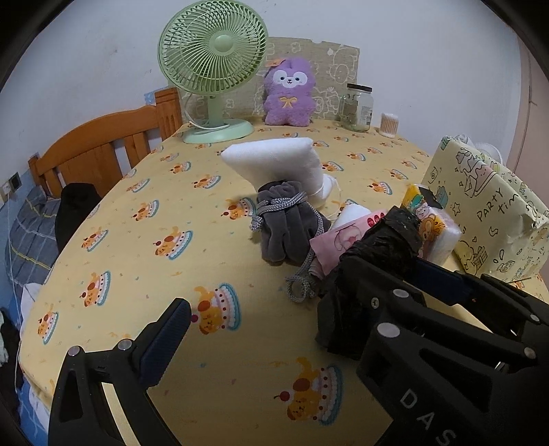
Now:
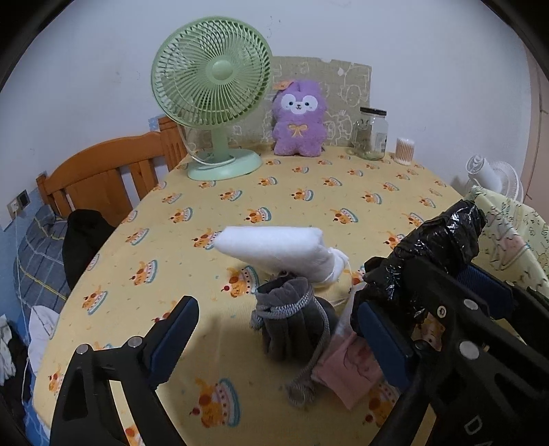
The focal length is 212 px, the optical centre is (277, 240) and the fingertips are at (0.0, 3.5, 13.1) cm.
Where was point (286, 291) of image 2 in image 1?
[284, 187]
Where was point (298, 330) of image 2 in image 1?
[295, 226]
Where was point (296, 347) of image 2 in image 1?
[294, 242]
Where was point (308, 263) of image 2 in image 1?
[302, 164]
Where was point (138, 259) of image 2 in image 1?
[139, 202]
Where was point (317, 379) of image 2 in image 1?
[315, 272]
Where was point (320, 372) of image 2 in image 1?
[318, 257]
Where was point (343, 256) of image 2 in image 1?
[332, 179]
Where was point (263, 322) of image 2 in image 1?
[263, 219]
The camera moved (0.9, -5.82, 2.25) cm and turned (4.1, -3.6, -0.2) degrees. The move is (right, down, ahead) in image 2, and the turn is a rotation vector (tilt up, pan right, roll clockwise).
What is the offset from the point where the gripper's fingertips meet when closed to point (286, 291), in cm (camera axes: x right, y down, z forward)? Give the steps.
In image 1: (284, 187)
Lens distortion: small
Corrected for the turn = (284, 187) rotated by (-4.1, 3.6, 0.2) degrees = (297, 203)
Disparity in y = 203 - 291 = -88 px
Pixels from centre = 203 - 240 = -37 px
Depth = (focal length · move down - pixels from centre · move ahead) / disparity = (212 · (-5.82) - (-37) · 2.25) / (-88) = (-1233.84 - (-83.25)) / (-88) = -1150.59 / (-88) = 13.1 cm
Right of the camera ≈ 0.6 cm
Down from the camera ≈ 3.3 cm
Offset = (right, down, depth) - fingertips = (0.6, 3.3, 13.1) - (0.0, 3.5, 13.1) = (0.6, -0.2, 0.0) cm
If I closed now, would that point be between the fingertips? yes
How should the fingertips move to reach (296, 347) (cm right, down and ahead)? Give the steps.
In image 1: (294, 242)
Lens distortion: too large to triangulate
Depth ≈ 12.6 cm
Right of the camera ≈ 1.3 cm
Down from the camera ≈ 7.0 cm
Offset = (right, down, depth) - fingertips = (1.3, 7.0, 12.6) - (0.0, 3.5, 13.1) = (1.3, 3.5, -0.5) cm
If I closed now, would that point be between the fingertips? no
